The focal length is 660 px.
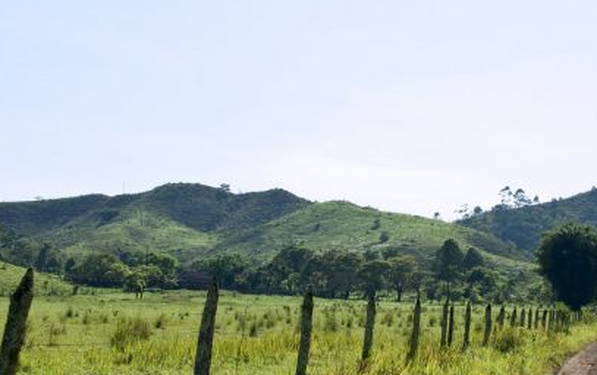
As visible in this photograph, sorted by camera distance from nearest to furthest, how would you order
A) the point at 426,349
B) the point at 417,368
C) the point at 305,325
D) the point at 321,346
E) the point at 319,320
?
the point at 305,325 < the point at 417,368 < the point at 426,349 < the point at 321,346 < the point at 319,320

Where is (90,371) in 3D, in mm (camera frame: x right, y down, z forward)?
(-4932, 4361, 15288)

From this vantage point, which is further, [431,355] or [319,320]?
[319,320]

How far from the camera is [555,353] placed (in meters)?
27.6

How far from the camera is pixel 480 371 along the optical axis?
1684 centimetres

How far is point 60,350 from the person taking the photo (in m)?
20.1

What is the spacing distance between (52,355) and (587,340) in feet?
103

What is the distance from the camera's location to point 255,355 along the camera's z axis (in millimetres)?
20401

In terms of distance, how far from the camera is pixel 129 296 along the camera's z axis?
78.0 metres

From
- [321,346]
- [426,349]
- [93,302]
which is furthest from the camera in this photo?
[93,302]

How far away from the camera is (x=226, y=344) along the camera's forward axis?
21.1m

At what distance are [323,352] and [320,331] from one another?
8330 millimetres

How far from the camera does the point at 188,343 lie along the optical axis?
2034 centimetres

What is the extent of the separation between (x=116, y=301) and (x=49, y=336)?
39084mm

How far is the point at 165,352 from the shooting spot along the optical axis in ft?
61.3

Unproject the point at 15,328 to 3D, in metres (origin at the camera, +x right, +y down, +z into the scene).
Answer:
(-2.52, 1.26, 5.76)

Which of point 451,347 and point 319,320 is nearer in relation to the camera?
point 451,347

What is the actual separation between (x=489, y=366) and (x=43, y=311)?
3127 cm

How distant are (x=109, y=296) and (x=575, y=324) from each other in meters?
51.0

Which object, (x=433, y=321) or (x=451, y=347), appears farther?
(x=433, y=321)

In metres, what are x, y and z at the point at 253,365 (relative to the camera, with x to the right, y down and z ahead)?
(-1.33, 5.22, 18.97)

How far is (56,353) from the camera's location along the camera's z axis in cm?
1860

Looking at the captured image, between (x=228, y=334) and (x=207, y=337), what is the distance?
72.9 ft
